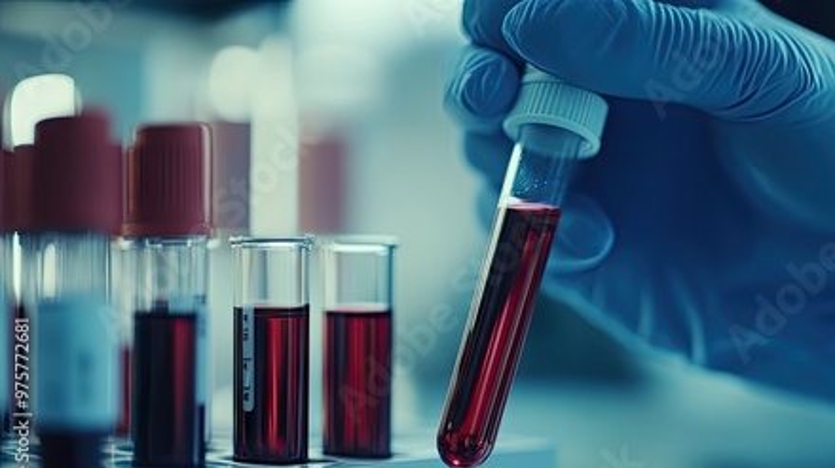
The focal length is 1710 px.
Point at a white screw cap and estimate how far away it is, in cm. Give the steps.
Pixel: (558, 108)
Edges: (519, 95), (602, 126)
Apparent span = sqrt((602 - 519)**2 + (126 - 95)**2) = 89 px
Real span ~ 2.1 cm
Distance from the camera = focal length * real span / apparent span = 1710 * 2.1 / 89 = 40.3 cm
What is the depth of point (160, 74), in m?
0.504
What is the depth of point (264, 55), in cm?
50.9
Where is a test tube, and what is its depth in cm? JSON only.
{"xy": [517, 256], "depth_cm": 40.4}
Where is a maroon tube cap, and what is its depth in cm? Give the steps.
Pixel: (74, 177)
Edges: (69, 230), (82, 114)
Apparent span = sqrt((82 - 69)**2 + (230 - 114)**2) = 117 px
Real span ~ 2.6 cm
Distance from the camera = focal length * real span / apparent span = 1710 * 2.6 / 117 = 38.0 cm
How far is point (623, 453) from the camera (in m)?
0.467
